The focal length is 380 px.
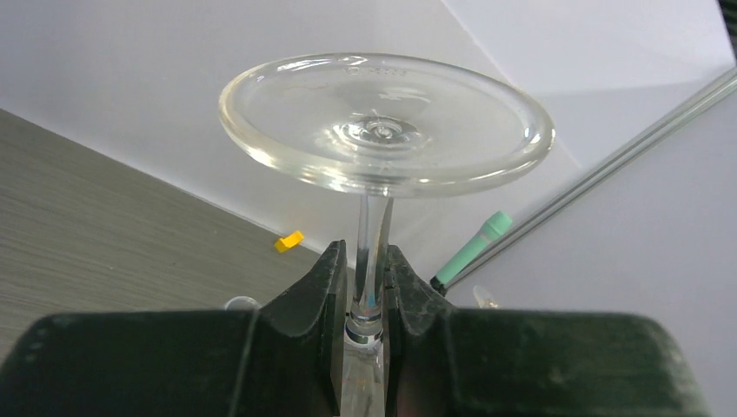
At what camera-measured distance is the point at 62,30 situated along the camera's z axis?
1.814 ft

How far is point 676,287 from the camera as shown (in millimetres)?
736

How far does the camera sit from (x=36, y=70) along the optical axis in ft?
1.90

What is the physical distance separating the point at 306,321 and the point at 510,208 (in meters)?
1.00

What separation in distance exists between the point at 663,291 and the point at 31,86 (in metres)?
1.20

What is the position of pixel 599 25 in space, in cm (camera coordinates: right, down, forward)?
(43.6, -34.8, 70.2)

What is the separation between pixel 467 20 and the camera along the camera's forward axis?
0.65 metres

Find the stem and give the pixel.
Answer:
(372,252)

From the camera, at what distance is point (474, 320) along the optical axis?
0.03 m

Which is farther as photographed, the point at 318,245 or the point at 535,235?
the point at 535,235

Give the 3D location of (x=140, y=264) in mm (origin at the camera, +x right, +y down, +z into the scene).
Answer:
(-360, 87, 588)

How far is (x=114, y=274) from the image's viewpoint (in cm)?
54.9

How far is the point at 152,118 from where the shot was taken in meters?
0.66

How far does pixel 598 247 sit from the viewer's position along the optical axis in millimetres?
882

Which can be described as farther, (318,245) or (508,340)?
(318,245)

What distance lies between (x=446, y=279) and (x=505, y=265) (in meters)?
0.30

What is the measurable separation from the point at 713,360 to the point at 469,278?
553 millimetres

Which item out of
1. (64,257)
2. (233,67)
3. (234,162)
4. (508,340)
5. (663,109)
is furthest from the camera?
(663,109)
